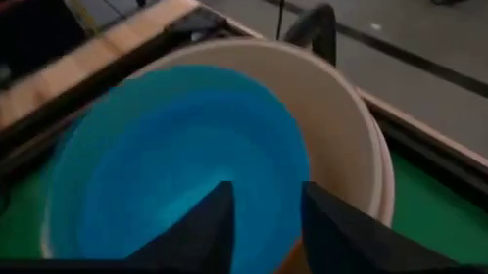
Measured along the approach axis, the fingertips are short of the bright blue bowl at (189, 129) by 0.078 meters.
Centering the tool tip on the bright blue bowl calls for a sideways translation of 0.038 meters to the left.
